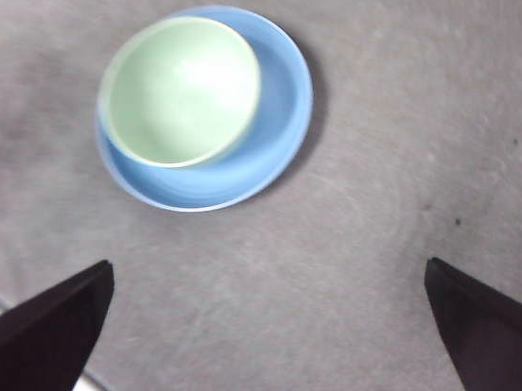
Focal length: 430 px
[request] what depth is the plate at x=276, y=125 at
[reply] around 376mm
[request] how far forward along the tool axis is the bowl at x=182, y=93 relative to the finger tips
[reply] around 298mm
[request] Exercise: find the lateral displacement from the fingertips to the plate.
[reply] right by 6mm
[request] How far to the left or right of where the gripper is pointing is the bowl?
[reply] left by 82mm
